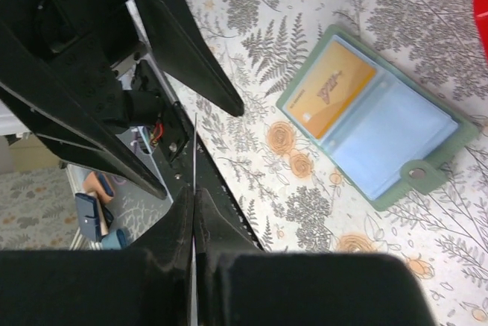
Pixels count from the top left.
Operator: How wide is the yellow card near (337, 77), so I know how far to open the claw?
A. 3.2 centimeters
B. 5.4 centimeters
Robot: B
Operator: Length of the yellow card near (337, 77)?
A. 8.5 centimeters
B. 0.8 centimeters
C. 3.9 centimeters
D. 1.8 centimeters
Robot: A
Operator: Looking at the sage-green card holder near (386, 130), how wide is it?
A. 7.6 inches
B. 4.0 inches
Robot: B
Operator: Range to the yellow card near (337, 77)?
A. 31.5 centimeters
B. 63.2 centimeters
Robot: A
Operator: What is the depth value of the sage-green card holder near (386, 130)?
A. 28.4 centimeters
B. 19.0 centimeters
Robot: A
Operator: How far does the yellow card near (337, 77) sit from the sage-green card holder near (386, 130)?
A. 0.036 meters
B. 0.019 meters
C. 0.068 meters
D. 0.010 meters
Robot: C
